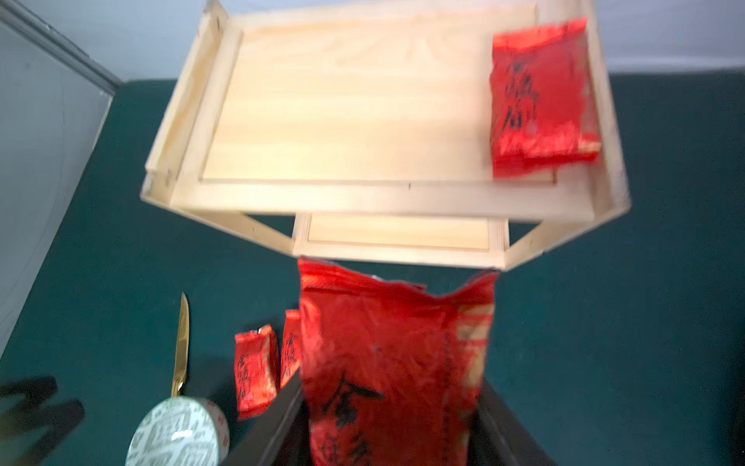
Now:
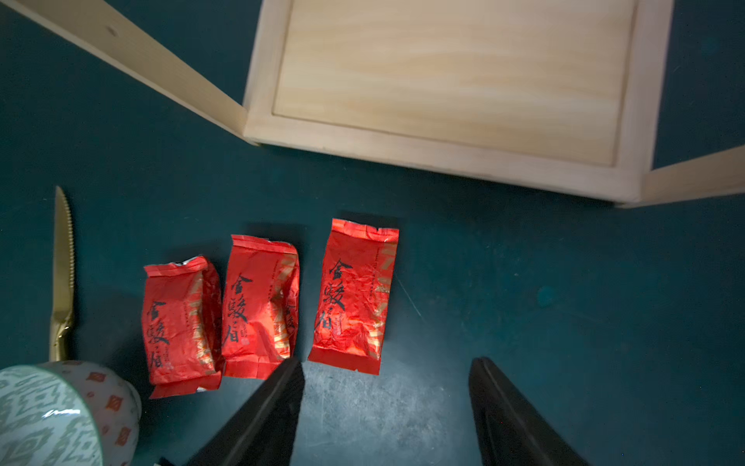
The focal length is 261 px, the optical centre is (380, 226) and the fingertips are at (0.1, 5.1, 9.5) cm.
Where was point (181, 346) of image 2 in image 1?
[257, 382]
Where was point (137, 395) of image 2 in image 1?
[225, 422]
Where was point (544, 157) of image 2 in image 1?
[452, 249]
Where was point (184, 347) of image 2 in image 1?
[259, 382]
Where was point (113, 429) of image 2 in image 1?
[221, 435]
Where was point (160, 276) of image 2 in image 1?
[243, 340]
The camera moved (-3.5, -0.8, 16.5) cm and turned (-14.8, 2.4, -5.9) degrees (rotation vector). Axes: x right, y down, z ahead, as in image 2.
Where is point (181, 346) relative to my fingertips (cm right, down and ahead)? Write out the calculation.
Match in image 1: (257, 382)
Lens distortion: small
Corrected for the turn = (257, 382) rotated by (14.8, -2.4, 5.9) degrees = (246, 291)
Shift in x = 246 - 181 = 65 px
Pixels from centre = 246 - 380 = -134 px
Depth = (focal length * move right - pixels from centre * move ahead) / shift = (261 * (-3.5) - (-134) * 16.5) / 65 = (-913.5 - (-2211)) / 65 = 1297.5 / 65 = 20.0 cm
Right of the camera: about -15.3 cm
Down from the camera: about 8.6 cm
Offset = (right, down, depth) - fingertips = (-15.3, 8.6, 20.0) - (0.1, 5.1, 9.5) = (-15.4, 3.5, 10.5) cm
Is that point where the fingertips would close? no
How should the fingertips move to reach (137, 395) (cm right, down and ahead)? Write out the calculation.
Match in image 1: (225, 422)
Lens distortion: small
Corrected for the turn = (225, 422) rotated by (14.8, -2.4, 5.9) degrees = (218, 321)
Shift in x = 218 - 137 = 81 px
Pixels from centre = 218 - 380 = -162 px
Depth = (focal length * move right - pixels from centre * move ahead) / shift = (261 * (-3.5) - (-162) * 16.5) / 81 = (-913.5 - (-2673)) / 81 = 1759.5 / 81 = 21.7 cm
Right of the camera: about -20.3 cm
Down from the camera: about 13.1 cm
Offset = (right, down, depth) - fingertips = (-20.3, 13.1, 21.7) - (0.1, 5.1, 9.5) = (-20.4, 8.0, 12.2) cm
Is that point where the fingertips would close? no
